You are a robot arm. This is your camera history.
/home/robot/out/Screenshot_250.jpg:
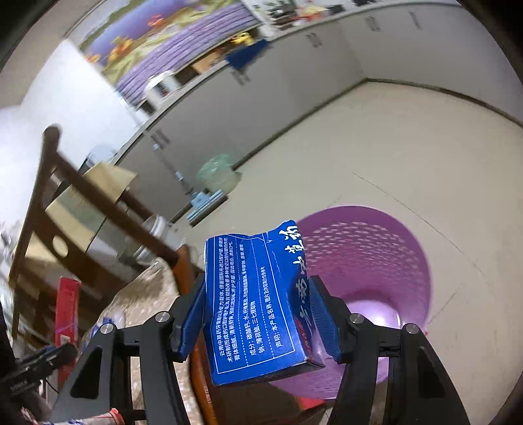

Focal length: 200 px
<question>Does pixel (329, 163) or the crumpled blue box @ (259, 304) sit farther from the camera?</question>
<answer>pixel (329, 163)</answer>
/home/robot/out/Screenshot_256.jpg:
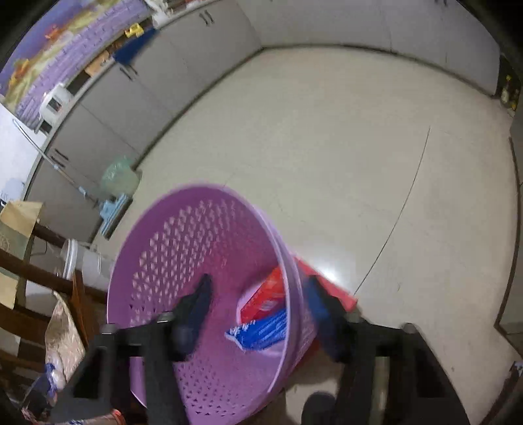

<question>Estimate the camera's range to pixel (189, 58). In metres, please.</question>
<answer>1.031 meters</answer>
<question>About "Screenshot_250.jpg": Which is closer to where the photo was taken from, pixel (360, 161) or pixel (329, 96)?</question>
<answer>pixel (360, 161)</answer>
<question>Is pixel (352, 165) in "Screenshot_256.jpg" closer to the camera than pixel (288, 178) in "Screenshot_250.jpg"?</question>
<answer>yes</answer>
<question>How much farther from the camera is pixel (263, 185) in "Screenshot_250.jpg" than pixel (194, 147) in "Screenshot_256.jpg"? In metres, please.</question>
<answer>0.178 meters</answer>
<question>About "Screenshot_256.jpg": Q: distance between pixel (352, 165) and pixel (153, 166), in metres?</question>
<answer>1.139 meters</answer>
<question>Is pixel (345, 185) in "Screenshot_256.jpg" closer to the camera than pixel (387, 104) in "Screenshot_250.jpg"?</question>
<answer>yes</answer>
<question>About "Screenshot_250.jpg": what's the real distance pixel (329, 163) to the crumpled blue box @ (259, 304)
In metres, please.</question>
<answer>1.018 meters</answer>
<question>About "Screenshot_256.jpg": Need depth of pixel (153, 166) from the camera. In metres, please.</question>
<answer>1.135 meters</answer>
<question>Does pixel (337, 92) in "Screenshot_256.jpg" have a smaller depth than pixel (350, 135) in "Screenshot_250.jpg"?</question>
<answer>yes</answer>
